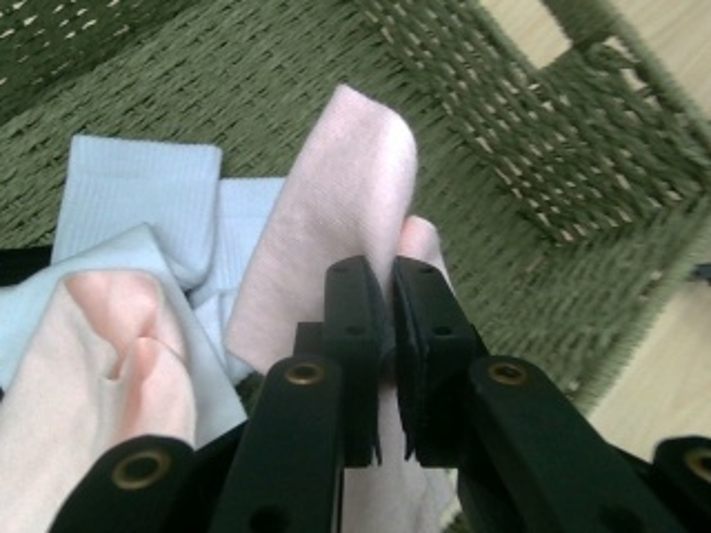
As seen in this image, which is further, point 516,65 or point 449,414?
point 516,65

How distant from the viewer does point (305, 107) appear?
266 millimetres

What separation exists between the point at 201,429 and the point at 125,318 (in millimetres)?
54

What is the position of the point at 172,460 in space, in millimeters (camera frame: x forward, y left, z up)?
(55, 21, -23)

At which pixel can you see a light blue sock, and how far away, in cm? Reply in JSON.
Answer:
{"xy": [134, 194], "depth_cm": 22.2}

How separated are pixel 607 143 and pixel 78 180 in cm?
24.4

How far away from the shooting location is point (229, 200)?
0.235m

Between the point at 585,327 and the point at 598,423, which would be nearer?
the point at 585,327

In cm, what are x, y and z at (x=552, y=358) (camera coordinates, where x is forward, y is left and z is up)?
(18.9, -7.5, -3.6)

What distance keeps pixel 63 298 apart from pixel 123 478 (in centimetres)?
15.1

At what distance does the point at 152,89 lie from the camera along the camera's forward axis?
0.243 meters

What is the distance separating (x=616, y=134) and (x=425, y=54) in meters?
0.111

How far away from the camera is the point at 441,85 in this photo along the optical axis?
0.906 feet

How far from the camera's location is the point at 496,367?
0.238 feet

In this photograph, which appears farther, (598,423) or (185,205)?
(598,423)

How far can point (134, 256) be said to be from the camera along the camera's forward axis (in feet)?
0.647

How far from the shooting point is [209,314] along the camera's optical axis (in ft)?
0.667

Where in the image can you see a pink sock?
[341,209]

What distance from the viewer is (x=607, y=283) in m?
0.206
